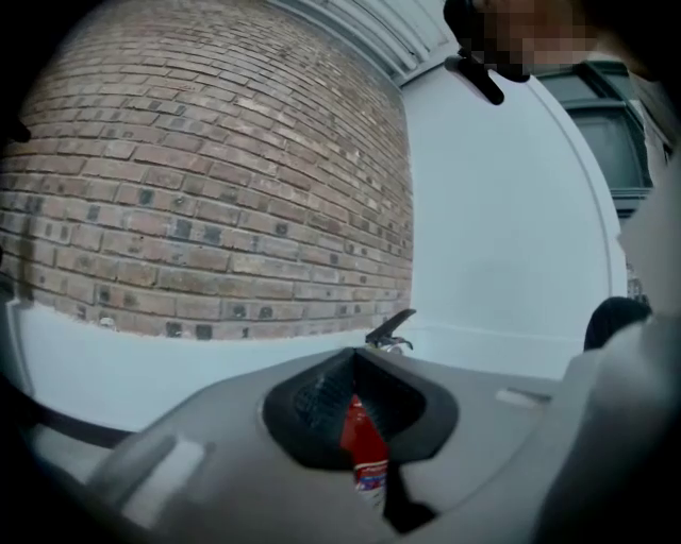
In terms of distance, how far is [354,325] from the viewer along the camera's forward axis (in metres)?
0.601

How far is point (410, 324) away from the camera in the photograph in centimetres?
84.5

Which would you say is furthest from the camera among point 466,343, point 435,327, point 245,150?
point 435,327

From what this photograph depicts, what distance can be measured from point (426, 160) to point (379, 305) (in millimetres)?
989

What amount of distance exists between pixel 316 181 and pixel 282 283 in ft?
1.159

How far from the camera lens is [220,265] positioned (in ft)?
1.070

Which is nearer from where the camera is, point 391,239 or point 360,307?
point 360,307

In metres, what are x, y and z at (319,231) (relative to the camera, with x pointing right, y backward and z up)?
(-0.086, -0.507, 0.127)

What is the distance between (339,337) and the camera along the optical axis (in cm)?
54.8

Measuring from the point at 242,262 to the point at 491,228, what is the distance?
102.6 centimetres

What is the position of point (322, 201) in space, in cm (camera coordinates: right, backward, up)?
(-7.9, -51.3, 23.3)

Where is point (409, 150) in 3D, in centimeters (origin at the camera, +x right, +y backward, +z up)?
(45.5, -96.3, 87.2)

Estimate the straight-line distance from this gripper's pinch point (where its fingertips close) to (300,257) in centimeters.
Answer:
39.3

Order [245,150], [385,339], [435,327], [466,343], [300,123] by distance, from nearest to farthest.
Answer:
[385,339]
[245,150]
[300,123]
[466,343]
[435,327]

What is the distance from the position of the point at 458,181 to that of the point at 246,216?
105.0 centimetres

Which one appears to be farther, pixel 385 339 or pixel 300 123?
pixel 300 123

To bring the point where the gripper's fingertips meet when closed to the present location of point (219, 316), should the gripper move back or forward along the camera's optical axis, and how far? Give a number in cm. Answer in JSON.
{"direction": "forward", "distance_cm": 21.0}

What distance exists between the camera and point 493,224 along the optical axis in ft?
2.015

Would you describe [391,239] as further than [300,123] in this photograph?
Yes

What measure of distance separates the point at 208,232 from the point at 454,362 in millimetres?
1084

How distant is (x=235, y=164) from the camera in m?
0.333

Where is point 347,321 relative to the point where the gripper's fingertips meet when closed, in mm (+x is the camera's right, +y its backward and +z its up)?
(-4, -468, -137)

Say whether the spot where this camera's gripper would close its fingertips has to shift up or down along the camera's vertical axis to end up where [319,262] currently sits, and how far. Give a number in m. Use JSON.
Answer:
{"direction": "up", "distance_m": 0.076}

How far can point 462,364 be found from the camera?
2.029ft

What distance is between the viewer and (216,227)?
31.7cm

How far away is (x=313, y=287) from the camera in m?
0.491

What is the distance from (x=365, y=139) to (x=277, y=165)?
20.25 inches
